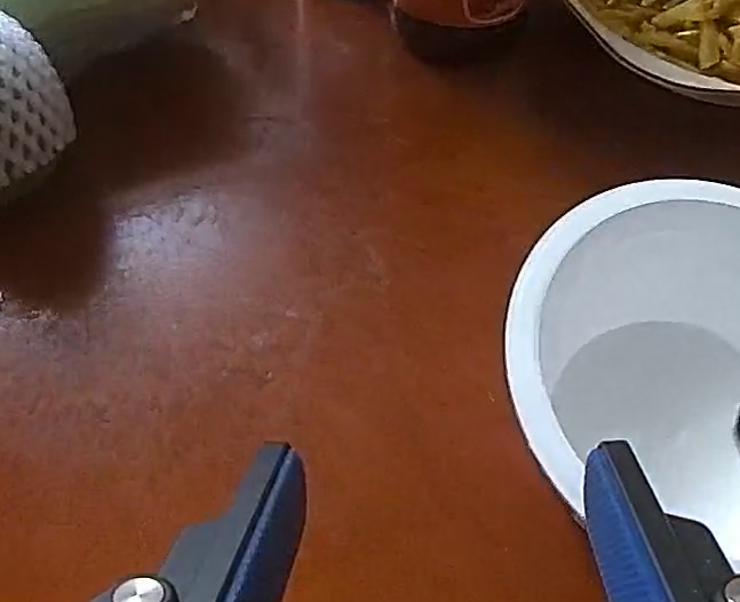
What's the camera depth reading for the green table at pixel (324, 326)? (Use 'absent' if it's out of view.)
absent

Find the brown table. Give the pixel, then the depth in mm. (Use 'absent' if it's out of view.)
(253, 302), 218 mm

